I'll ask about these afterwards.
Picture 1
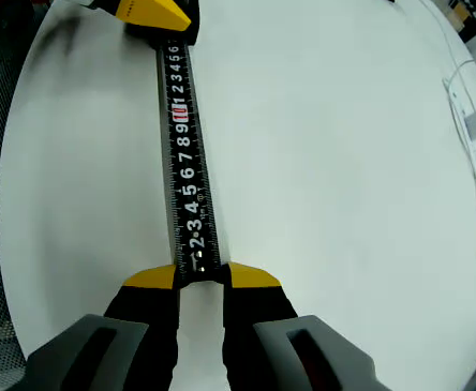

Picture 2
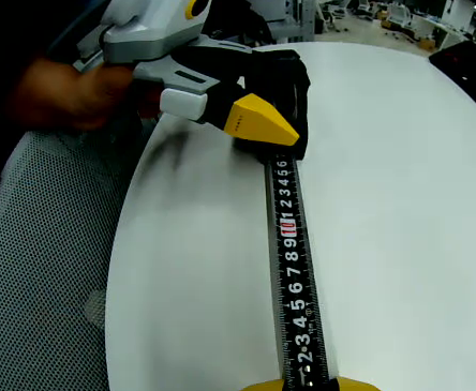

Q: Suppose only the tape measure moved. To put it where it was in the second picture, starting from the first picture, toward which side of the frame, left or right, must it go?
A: right
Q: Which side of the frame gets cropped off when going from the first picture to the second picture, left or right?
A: right
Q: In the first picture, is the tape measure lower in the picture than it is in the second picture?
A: no
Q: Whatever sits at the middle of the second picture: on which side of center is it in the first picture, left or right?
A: left
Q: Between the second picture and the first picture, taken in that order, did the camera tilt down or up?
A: down
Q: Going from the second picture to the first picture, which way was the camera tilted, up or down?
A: down
